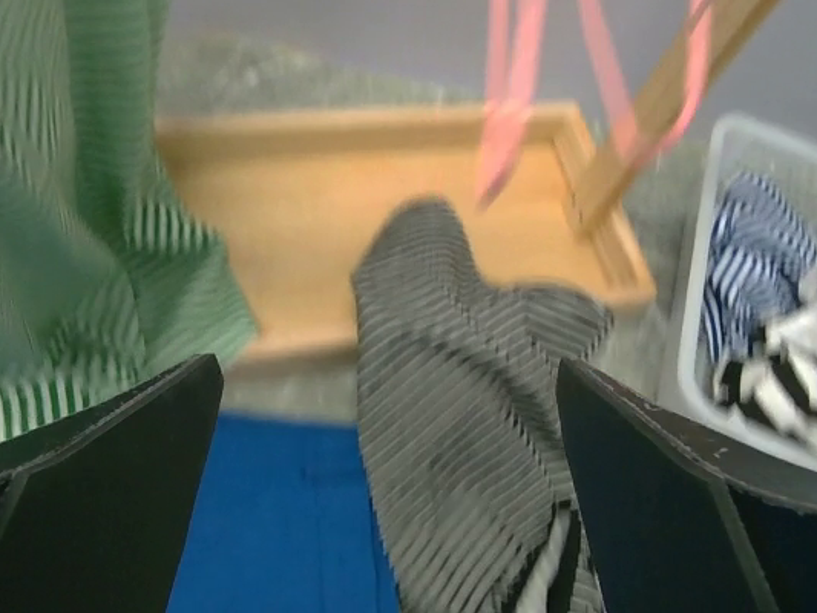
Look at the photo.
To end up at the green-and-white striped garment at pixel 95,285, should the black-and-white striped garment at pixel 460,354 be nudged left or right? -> left
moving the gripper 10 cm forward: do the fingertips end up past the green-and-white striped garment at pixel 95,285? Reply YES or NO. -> NO
